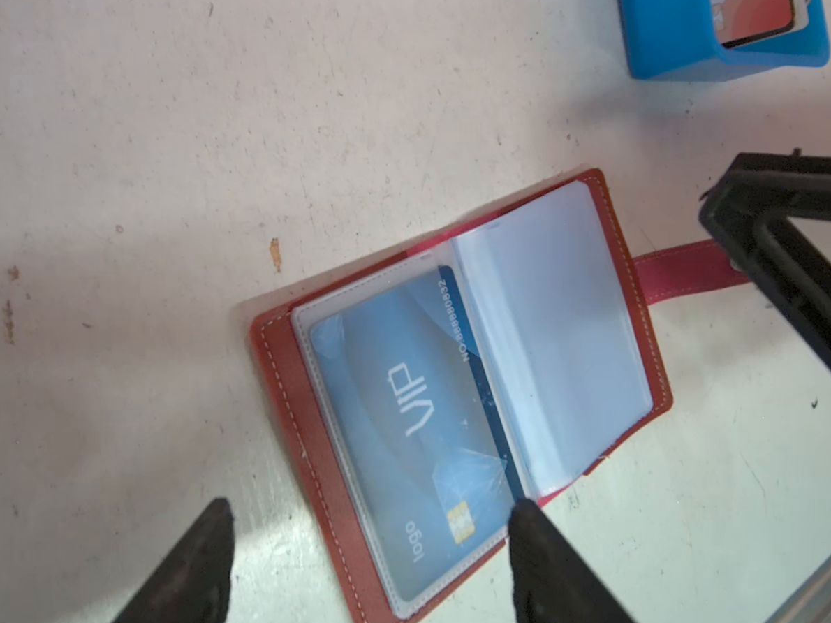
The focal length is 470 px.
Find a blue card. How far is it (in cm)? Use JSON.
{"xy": [431, 466], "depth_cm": 15.0}
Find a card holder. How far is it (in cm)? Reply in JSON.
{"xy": [463, 373], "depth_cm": 15.8}
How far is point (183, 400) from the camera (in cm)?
13.0
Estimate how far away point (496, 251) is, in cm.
16.7
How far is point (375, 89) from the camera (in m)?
0.162
